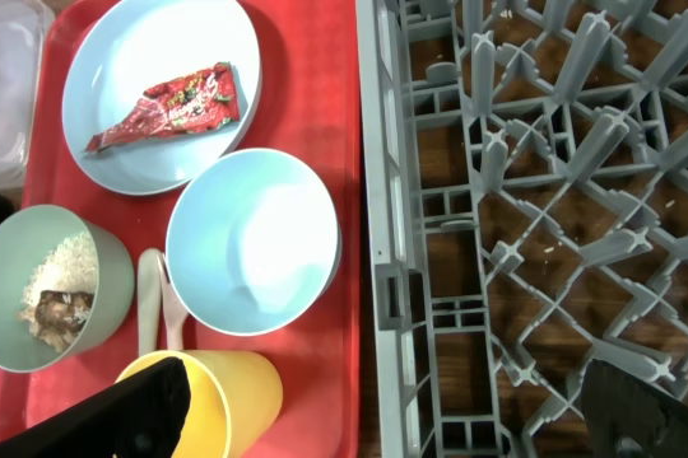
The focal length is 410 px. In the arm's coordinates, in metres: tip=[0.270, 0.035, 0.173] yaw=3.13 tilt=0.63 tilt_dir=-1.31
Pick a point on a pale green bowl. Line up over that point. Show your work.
Pale green bowl: pixel (41, 224)
Going straight down, the gripper lands at: (437, 331)
Error right in the image ≈ -0.302 m
Error up in the image ≈ 0.074 m
Image right, in the arm's axes = (cos(yaw), sin(yaw)) = (cos(3.13), sin(3.13)) = (-1.000, 0.012)
Image up, in the arm's axes = (-sin(yaw), cos(yaw)) = (-0.012, -1.000)
Move = error right × image right + error up × image up = -0.302 × (-1.000, 0.012) + 0.074 × (-0.012, -1.000) = (0.301, -0.078) m
New position = tip + move = (0.270, 0.035) + (0.301, -0.078) = (0.571, -0.043) m
Length of the move = √(0.301² + (-0.078)²) = 0.311 m
Already lined up (within 0.02 m)? 0.311 ≥ 0.02, so no
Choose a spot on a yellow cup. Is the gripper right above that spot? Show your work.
Yellow cup: pixel (237, 392)
Going straight down, the gripper lands at: (437, 331)
Error right in the image ≈ -0.105 m
Error up in the image ≈ -0.032 m
Image right, in the arm's axes = (cos(yaw), sin(yaw)) = (cos(3.13), sin(3.13)) = (-1.000, 0.012)
Image up, in the arm's axes = (-sin(yaw), cos(yaw)) = (-0.012, -1.000)
Move = error right × image right + error up × image up = -0.105 × (-1.000, 0.012) + (-0.032) × (-0.012, -1.000) = (0.105, 0.031) m
New position = tip + move = (0.270, 0.035) + (0.105, 0.031) = (0.375, 0.066) m
Length of the move = √(0.105² + 0.031²) = 0.109 m
Lined up (within 0.02 m)? 0.109 ≥ 0.02, so no
